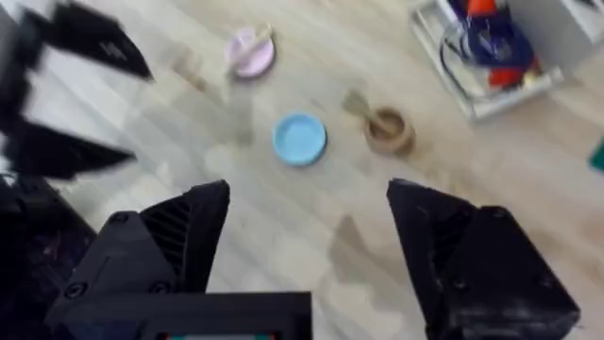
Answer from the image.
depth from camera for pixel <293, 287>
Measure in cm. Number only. 48.2
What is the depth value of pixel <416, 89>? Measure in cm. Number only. 49.1
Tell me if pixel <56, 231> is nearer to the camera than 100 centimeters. yes
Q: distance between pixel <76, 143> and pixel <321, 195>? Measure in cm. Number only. 29.9
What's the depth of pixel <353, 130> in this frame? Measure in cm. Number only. 50.0
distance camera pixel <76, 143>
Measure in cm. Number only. 32.0
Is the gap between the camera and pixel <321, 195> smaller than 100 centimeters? yes
